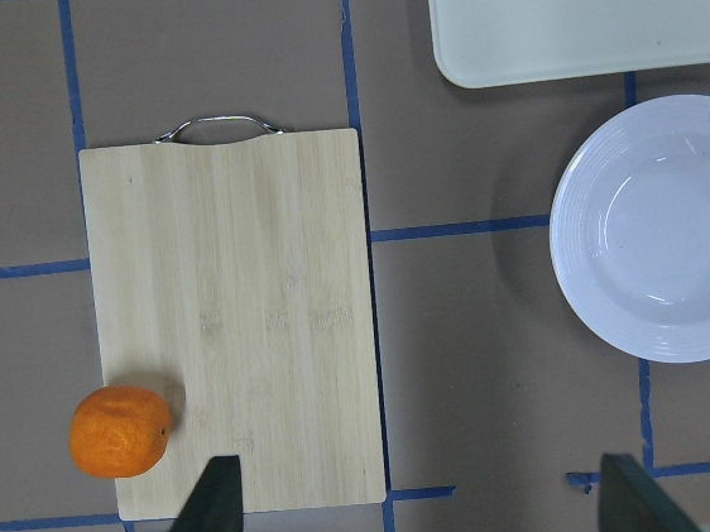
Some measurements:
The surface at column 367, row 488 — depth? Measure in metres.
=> 0.528 m or so.
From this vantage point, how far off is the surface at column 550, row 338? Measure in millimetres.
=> 522 mm, roughly.
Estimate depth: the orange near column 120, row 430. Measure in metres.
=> About 0.463 m.
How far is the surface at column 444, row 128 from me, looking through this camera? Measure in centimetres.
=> The surface at column 444, row 128 sits about 50.7 cm away.
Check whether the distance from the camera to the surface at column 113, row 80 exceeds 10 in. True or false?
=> true
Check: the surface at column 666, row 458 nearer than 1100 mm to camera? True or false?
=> true
